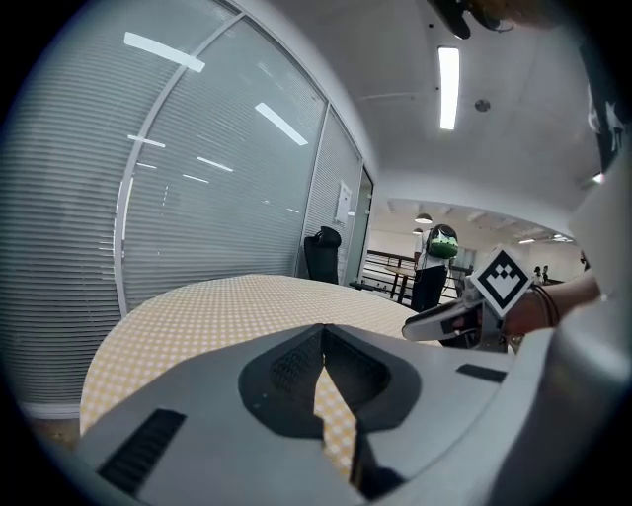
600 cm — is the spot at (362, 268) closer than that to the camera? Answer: Yes
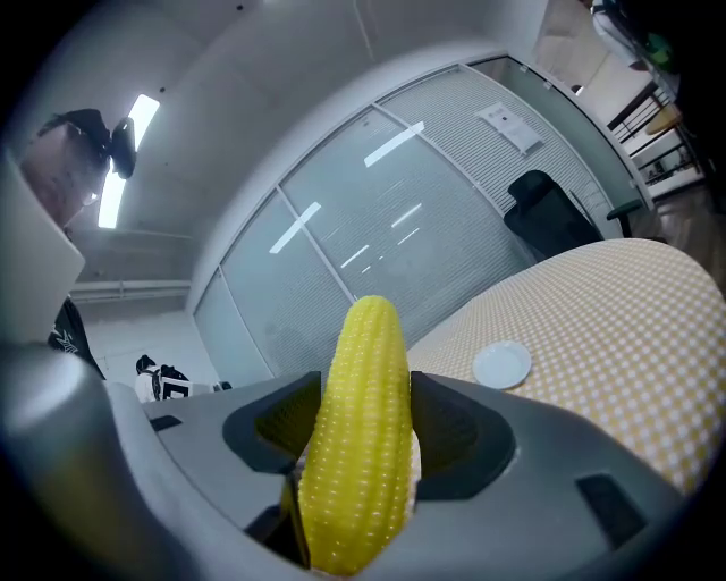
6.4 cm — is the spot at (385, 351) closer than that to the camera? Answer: No
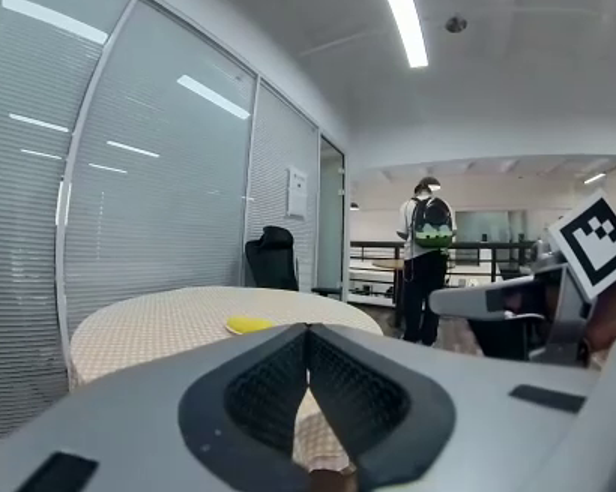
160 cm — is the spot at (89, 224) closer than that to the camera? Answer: Yes
